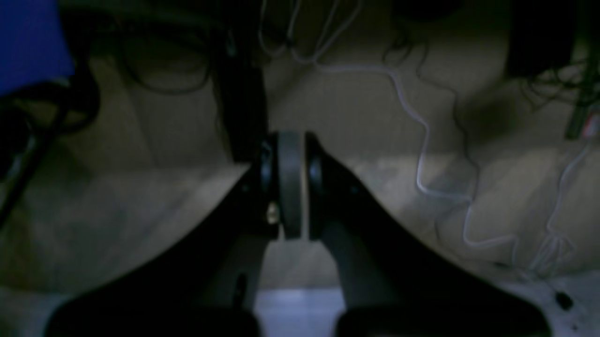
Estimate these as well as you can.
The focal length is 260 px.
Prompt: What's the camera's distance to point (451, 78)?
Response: 30.4 cm.

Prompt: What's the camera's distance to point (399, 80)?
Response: 30.2 cm.

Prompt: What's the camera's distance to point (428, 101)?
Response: 31.5 cm.

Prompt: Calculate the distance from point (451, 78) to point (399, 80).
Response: 6.3 cm.

